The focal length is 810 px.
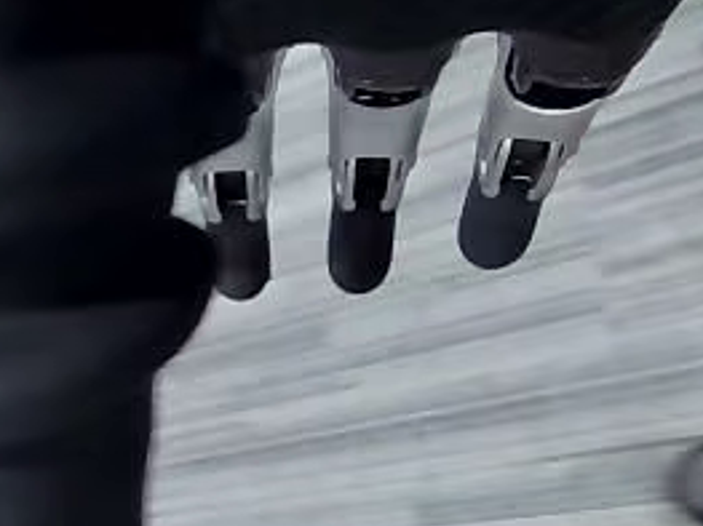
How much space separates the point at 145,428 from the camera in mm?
68

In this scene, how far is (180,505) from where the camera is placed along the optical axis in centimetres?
75.5

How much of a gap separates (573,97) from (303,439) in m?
0.611

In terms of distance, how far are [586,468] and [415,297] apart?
0.196 meters

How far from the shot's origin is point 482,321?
67.0cm

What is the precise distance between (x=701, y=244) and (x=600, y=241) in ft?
0.217

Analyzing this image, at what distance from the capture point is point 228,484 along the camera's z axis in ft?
2.418

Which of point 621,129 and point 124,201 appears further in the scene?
point 621,129

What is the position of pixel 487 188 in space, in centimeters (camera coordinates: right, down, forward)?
(2.6, -1.4, 17.2)

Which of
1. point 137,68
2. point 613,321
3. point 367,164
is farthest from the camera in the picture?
point 613,321

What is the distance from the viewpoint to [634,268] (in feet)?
2.069

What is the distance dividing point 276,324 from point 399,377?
0.135 meters

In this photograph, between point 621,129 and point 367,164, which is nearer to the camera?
point 367,164

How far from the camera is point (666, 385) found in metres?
0.597

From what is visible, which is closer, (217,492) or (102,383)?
(102,383)

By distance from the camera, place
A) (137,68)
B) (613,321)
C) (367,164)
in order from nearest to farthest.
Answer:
(137,68)
(367,164)
(613,321)

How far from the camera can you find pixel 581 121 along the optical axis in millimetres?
147

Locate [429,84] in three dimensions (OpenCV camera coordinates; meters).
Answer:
(0.012, -0.029, 0.149)

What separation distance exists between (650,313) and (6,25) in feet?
2.026

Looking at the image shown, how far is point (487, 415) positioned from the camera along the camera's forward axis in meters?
0.647

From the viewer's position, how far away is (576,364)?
62.9cm

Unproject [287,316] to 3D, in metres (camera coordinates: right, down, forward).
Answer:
(-0.059, 0.049, 0.751)

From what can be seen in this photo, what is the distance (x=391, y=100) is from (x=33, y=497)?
0.111 metres
